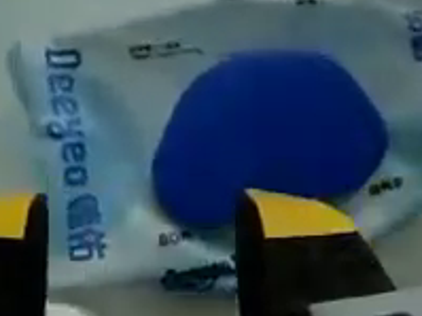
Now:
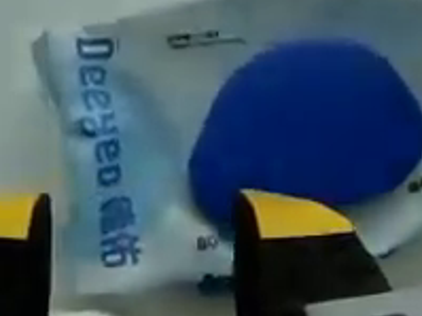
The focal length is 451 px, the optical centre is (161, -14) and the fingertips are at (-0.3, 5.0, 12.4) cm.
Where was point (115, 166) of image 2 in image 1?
[81, 167]
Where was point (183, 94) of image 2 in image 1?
[145, 100]
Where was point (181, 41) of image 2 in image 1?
[142, 51]
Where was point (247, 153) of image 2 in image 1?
[209, 156]
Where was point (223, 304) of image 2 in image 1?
[192, 299]
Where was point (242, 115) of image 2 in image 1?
[204, 120]
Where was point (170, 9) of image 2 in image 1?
[133, 22]
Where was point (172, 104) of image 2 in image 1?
[136, 110]
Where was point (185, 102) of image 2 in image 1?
[148, 108]
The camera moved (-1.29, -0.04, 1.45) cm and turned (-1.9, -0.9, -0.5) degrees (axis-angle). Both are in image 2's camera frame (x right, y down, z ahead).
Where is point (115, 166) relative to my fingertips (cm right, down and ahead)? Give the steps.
Match in image 1: (81, 167)
Lens distortion: too large to triangulate
Depth by eye: about 16.1 cm
Right of the camera: about -1.8 cm
Down from the camera: about 6.8 cm
From the fingertips = (right, down, depth) - fingertips = (-1.8, 6.8, 16.1) - (-0.3, 5.0, 12.4) = (-1.5, 1.8, 3.7) cm
Between the fingers? no
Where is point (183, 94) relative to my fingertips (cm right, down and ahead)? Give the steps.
Match in image 1: (145, 100)
Lens distortion: small
Corrected for the turn = (145, 100) rotated by (1.9, 0.9, 0.5) degrees = (151, 84)
Disparity in x = 151 - 183 = -32 px
Pixels from centre = 151 - 161 = -10 px
Depth = (focal length * move right - pixels from centre * move ahead) / disparity = (451 * (-1.29) - (-10) * 1.45) / (-32) = (-581.79 - (-14.5)) / (-32) = -567.29 / (-32) = 17.7 cm
Right of the camera = (x - centre x) * depth / focal length = (183 - 161) * 17.7 / 451 = 0.9 cm
Down from the camera = (y - centre y) * depth / focal length = (94 - (-14)) * 17.7 / 451 = 4.2 cm
From the fingertips = (right, down, depth) - fingertips = (0.9, 4.2, 17.7) - (-0.3, 5.0, 12.4) = (1.2, -0.8, 5.3) cm
Between the fingers? no
